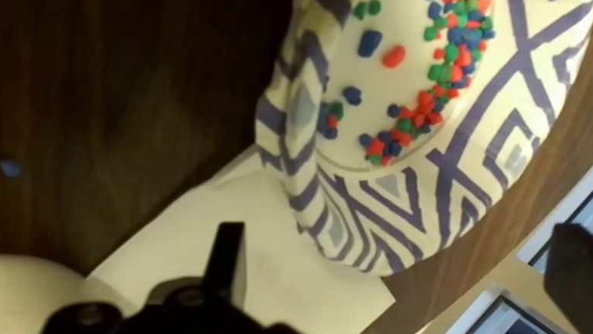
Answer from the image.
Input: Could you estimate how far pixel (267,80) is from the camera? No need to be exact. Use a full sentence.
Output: In this image, the depth of pixel (267,80) is roughly 0.19 metres.
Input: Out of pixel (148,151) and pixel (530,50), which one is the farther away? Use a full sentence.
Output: Given pixel (148,151) and pixel (530,50), the farther one from the lens is pixel (530,50).
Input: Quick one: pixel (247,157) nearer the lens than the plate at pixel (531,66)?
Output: yes
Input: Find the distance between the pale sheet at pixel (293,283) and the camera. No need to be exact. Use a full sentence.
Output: The camera is separated from the pale sheet at pixel (293,283) by 0.23 metres.
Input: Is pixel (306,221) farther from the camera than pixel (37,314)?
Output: yes
